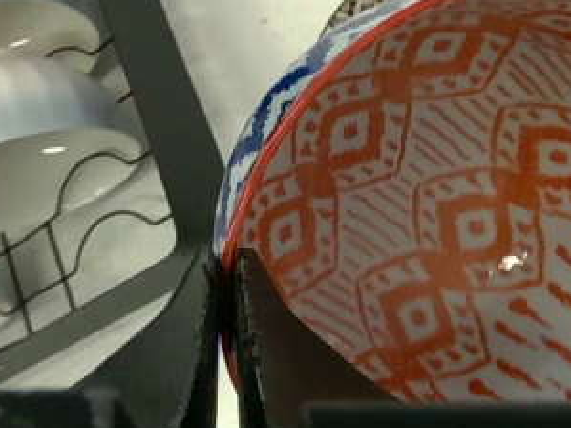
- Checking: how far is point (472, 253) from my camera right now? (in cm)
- 19.7 cm or so.
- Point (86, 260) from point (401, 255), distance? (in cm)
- Roughly 27.5 cm.
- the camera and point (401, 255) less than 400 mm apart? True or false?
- True.
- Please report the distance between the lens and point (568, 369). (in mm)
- About 191 mm from the camera.
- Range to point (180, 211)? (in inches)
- Roughly 12.3 in from the viewpoint.
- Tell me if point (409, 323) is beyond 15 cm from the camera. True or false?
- True.
